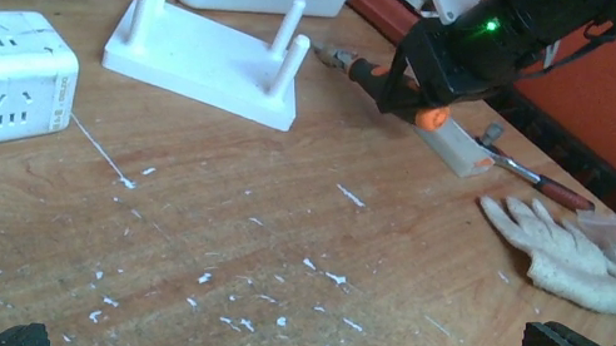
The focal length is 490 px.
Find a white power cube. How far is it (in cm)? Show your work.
Location: (10, 72)
Edge pixels: (6, 11), (6, 141)
Size in the image = 141 - 11 = 130 px
Real size ~ 7.3 cm
Depth = focal length * real size / size in the image = 490 * 7.3 / 130 = 27.5 cm
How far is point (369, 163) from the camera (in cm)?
43.3
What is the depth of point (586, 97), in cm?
66.7
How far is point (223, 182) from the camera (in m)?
0.338
